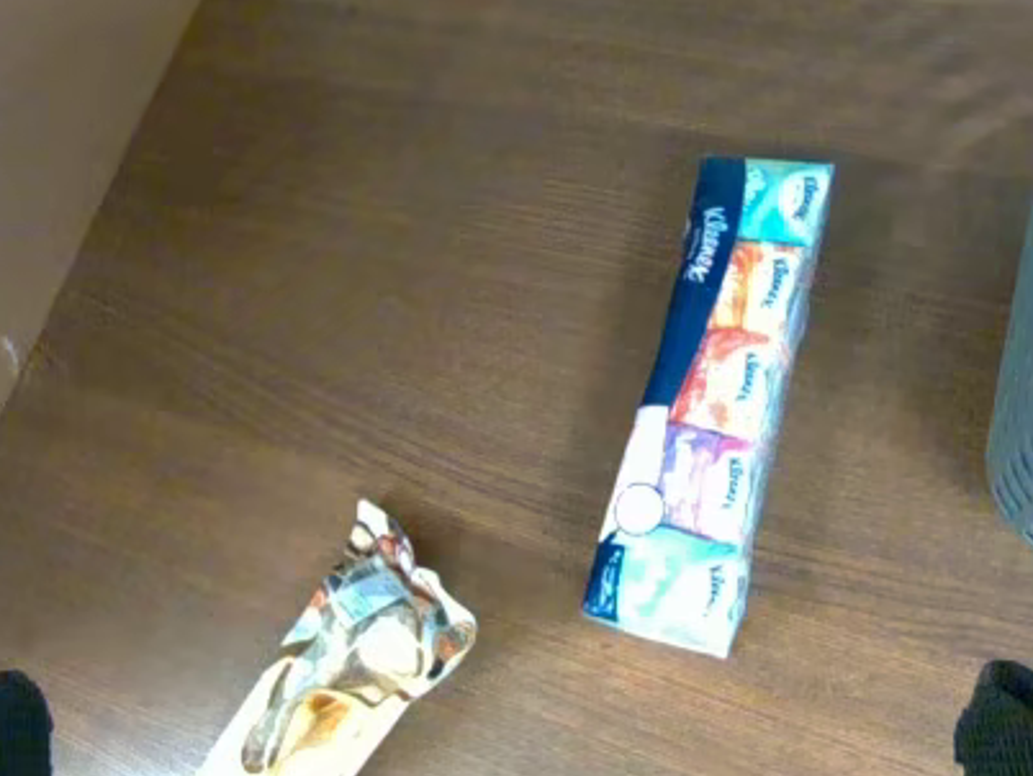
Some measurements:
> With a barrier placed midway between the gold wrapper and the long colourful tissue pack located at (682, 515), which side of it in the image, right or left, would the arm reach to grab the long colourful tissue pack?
Right.
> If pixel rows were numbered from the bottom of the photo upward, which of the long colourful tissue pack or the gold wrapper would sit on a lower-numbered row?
The gold wrapper.
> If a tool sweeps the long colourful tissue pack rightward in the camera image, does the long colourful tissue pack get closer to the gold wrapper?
No.
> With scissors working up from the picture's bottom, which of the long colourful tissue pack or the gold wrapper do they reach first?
The gold wrapper.
